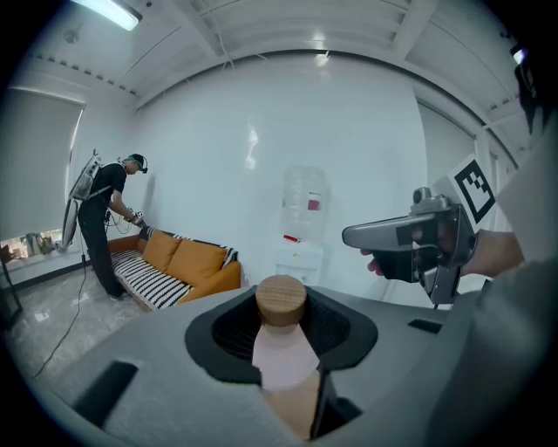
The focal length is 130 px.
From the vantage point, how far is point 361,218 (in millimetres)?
950

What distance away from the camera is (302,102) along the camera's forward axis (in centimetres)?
91.0

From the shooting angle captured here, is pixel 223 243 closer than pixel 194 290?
No

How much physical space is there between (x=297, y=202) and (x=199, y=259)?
92.9cm

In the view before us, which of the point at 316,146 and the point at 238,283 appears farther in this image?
the point at 238,283

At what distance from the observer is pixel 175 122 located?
3.831ft

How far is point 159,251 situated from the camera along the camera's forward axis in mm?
1029

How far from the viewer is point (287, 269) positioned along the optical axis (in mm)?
765

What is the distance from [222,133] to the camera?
42.09 inches

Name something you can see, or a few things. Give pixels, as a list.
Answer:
- pale pink small container [282,349]
- light wooden lid [282,299]

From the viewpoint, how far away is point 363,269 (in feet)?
3.252

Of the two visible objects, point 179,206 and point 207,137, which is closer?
point 207,137

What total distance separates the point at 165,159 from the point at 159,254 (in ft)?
3.786

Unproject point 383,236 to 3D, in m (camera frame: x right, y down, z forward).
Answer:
(0.112, 0.016, 0.120)

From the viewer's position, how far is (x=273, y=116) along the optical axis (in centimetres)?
97.1

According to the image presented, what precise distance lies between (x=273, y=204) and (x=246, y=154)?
50.9 cm

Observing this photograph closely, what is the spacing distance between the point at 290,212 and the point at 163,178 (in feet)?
5.418

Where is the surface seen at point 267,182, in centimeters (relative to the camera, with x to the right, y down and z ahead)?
(-10.0, -31.4, 104.9)
